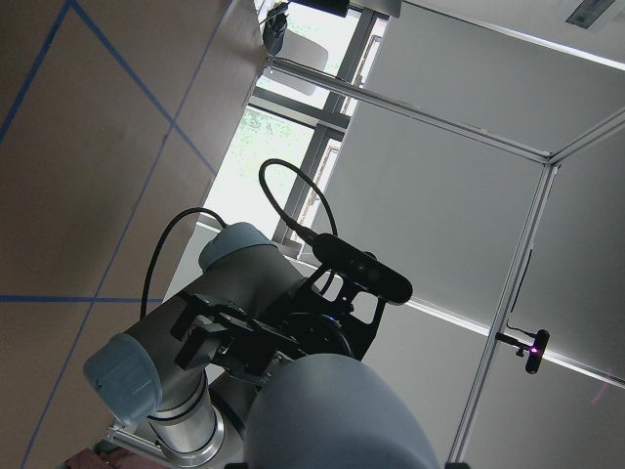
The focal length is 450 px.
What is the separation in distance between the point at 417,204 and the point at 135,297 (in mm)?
1752

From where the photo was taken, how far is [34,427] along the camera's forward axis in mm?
874

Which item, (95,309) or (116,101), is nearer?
(116,101)

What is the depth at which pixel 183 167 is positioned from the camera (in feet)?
3.619

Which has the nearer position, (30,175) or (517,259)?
(30,175)

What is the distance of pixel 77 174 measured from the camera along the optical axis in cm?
71.1

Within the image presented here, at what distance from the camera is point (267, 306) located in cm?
46.0

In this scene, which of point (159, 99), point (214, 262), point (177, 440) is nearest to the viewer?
point (214, 262)

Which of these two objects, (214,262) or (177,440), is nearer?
(214,262)

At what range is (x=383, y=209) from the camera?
2519mm

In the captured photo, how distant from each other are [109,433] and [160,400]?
3.626 feet

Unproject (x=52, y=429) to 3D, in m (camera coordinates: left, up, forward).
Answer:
(0.547, -0.406, 0.948)

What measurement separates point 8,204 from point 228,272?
1.108 feet

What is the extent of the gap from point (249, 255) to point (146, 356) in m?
0.143

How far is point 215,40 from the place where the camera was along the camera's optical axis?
3.314 ft

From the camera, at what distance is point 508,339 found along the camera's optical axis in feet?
4.083

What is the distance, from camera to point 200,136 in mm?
1137

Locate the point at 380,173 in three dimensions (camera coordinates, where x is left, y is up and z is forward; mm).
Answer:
(-381, 354, 2544)

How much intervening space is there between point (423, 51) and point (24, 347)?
259.2 cm

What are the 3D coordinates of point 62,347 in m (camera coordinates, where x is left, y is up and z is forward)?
(0.478, -0.212, 0.864)

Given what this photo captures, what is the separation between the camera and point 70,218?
0.737m

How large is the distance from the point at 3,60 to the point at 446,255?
2.252 metres

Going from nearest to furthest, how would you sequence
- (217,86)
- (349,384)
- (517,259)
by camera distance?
(349,384) < (217,86) < (517,259)
